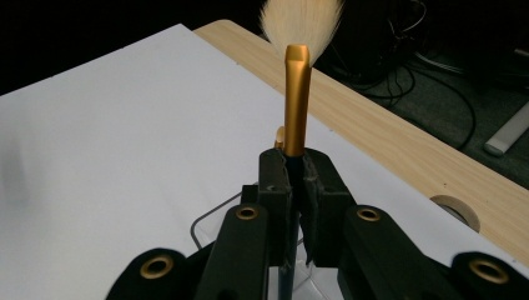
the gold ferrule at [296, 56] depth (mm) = 83
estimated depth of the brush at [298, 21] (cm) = 8
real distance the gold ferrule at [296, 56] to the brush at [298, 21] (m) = 0.01
